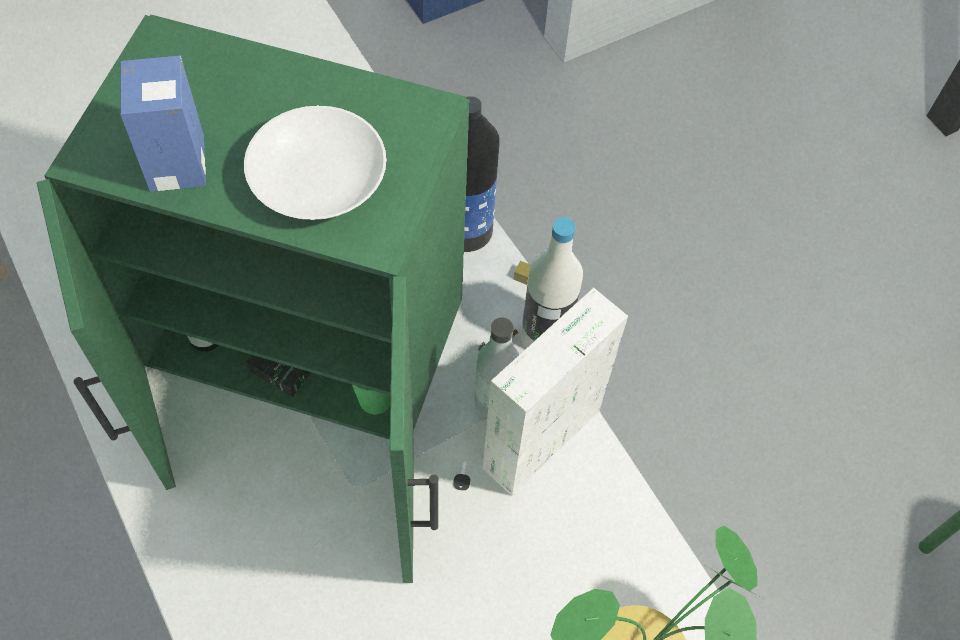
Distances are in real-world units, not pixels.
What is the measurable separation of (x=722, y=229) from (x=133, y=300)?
1530 mm

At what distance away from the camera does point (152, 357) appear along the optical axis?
1673 millimetres

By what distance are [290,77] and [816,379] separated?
152.7cm

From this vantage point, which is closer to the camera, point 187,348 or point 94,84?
point 187,348

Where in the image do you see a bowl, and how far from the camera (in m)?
[315, 162], 1.280 m

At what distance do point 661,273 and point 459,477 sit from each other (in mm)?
1113

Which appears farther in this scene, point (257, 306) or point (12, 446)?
point (12, 446)

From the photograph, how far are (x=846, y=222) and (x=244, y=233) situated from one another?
1823mm

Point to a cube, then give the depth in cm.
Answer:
(522, 272), 175.2 cm

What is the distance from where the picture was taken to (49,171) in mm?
1266

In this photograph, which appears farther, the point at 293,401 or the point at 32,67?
the point at 32,67

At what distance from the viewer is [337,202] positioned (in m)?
1.253

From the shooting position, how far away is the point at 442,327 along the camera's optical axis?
163.5cm

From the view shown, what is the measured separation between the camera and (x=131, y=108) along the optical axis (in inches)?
44.95

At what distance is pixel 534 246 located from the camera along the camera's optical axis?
2.591 m

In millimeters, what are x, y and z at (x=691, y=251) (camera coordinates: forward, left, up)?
(2598, -496, 161)

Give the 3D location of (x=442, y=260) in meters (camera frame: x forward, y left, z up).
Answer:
(1.471, 0.050, 0.079)

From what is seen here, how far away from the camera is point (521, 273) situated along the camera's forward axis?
175.1 cm

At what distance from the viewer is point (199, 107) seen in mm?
1319
